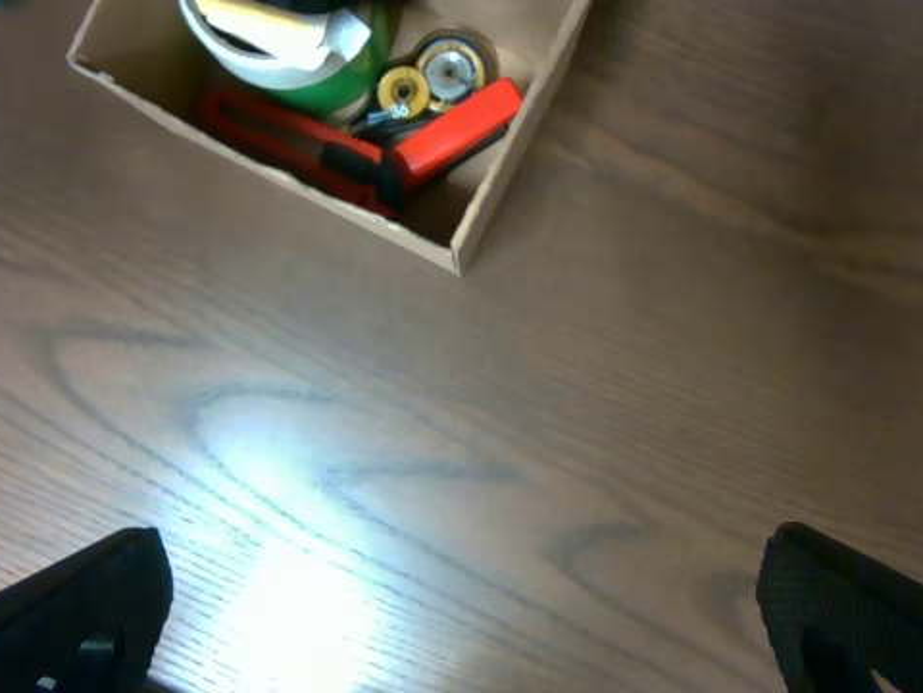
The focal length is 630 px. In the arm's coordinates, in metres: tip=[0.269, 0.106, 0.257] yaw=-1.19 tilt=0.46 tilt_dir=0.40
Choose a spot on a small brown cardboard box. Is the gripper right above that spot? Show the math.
Small brown cardboard box: pixel (139, 51)
Spot straight below the gripper: (466, 417)
Gap right in the image ≈ -0.160 m
Gap up in the image ≈ 0.184 m
Image right, in the arm's axes = (cos(yaw), sin(yaw)) = (cos(-1.19), sin(-1.19)) = (0.372, -0.928)
Image up, in the arm's axes = (-sin(yaw), cos(yaw)) = (0.928, 0.372)
Move = gap right × image right + gap up × image up = -0.160 × (0.372, -0.928) + 0.184 × (0.928, 0.372) = (0.111, 0.217) m
Goal = tip + move = (0.269, 0.106) + (0.111, 0.217) = (0.380, 0.323) m
Length of the move = √(0.111² + 0.217²) = 0.244 m
Lined up (within 0.02 m)? 0.244 ≥ 0.02, so no
